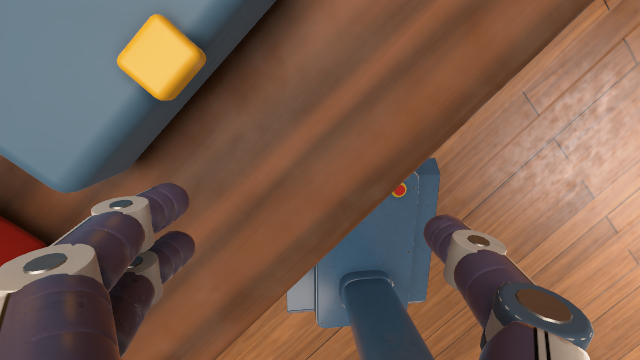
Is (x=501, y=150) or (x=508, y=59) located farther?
(x=501, y=150)

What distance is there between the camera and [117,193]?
0.203m

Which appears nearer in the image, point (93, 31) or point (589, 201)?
point (93, 31)

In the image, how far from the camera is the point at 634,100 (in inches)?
44.88

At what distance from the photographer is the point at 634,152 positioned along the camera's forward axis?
47.61 inches

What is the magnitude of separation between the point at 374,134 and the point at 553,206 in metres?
1.445

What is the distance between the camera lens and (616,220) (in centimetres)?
130.2

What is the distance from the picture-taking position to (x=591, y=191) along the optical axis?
1.241m

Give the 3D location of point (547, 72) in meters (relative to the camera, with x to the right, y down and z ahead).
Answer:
(0.876, -0.414, 1.065)

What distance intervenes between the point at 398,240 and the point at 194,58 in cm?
86.0

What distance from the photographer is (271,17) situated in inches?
7.20

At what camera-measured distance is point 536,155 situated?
115.9cm

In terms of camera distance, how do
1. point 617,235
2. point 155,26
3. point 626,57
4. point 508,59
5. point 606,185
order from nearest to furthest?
1. point 155,26
2. point 508,59
3. point 626,57
4. point 606,185
5. point 617,235

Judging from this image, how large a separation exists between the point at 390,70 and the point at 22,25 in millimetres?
196

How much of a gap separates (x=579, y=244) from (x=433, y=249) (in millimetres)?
1707

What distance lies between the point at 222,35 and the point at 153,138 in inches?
3.31

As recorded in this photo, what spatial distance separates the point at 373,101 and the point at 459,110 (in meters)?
0.069

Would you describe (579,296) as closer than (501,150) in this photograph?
No

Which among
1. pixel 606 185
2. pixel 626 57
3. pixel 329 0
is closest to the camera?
pixel 329 0

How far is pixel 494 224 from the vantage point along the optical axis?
1.231 metres

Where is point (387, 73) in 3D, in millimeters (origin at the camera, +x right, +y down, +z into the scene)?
(49, -77, 201)

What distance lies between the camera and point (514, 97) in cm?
107.8

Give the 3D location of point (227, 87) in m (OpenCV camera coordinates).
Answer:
(-0.064, -0.064, 0.192)
